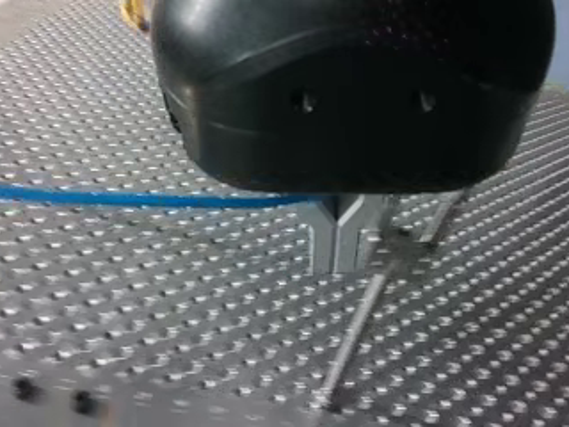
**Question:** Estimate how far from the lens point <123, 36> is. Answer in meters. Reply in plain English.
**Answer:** From the viewpoint of this photo, point <123, 36> is 0.648 m away.

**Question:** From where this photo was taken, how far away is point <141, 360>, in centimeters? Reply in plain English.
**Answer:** The depth of point <141, 360> is 30.1 cm.

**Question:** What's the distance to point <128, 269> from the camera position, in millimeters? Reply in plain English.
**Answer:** Point <128, 269> is at a depth of 355 mm.

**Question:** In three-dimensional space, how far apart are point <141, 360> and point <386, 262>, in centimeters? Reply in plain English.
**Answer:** Going straight from point <141, 360> to point <386, 262> covers 15.3 cm.

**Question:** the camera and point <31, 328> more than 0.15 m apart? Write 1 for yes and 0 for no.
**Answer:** 1

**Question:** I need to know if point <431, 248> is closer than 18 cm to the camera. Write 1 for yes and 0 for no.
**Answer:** 0

